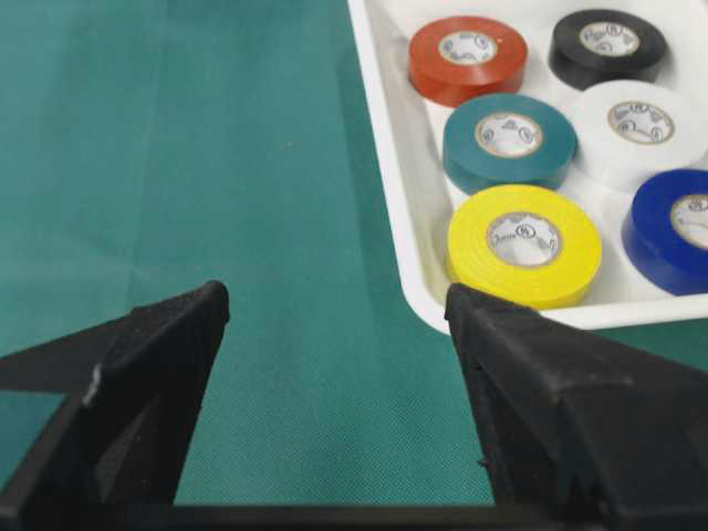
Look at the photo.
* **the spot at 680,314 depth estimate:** 303 millimeters.
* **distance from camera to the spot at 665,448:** 79 millimeters.
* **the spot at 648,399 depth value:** 87 millimeters.
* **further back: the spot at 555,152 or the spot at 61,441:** The spot at 555,152.
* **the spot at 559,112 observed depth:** 409 millimeters.
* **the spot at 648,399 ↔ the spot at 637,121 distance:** 376 millimeters.
